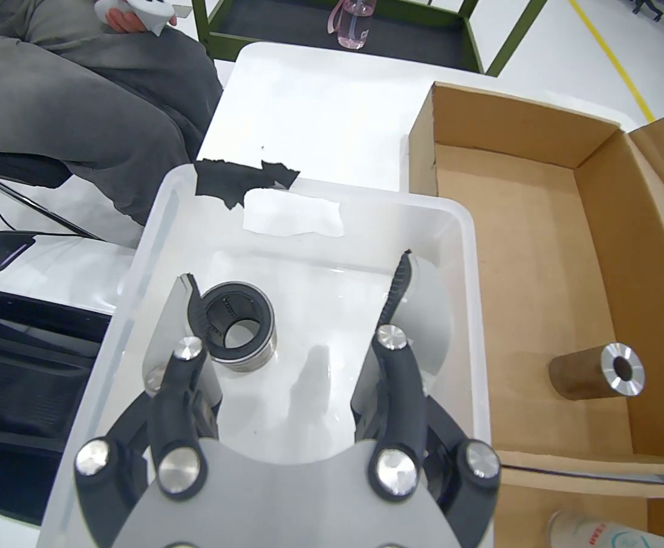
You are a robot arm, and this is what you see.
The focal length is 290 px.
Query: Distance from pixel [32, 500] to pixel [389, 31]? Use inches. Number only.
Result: 49.2
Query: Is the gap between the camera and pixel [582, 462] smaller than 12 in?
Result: Yes.
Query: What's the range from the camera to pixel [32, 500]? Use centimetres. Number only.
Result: 35.5
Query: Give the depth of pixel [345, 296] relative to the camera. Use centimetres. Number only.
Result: 26.3
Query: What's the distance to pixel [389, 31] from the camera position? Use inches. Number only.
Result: 30.2
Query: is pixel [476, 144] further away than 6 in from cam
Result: Yes.
